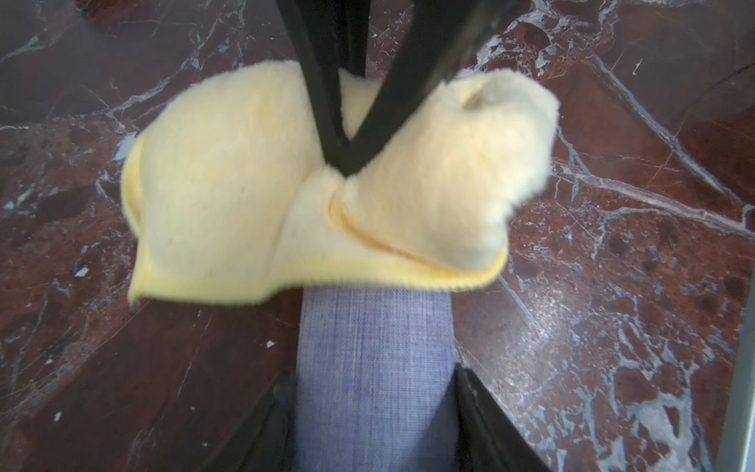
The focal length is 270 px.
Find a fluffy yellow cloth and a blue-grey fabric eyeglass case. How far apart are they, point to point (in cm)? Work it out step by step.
Fluffy yellow cloth: pixel (326, 184), depth ≈ 9.7 cm
Blue-grey fabric eyeglass case: pixel (372, 359), depth ≈ 8.6 cm
Gap in the image plane ≈ 5.8 cm
Depth gap = 9.7 - 8.6 = 1.1 cm
Straight-line distance = √(gap in the image plane² + depth gap²) = √(5.8² + 1.1²) = 5.9 cm
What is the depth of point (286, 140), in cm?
9.8
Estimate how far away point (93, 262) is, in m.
0.146
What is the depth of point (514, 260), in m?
0.139
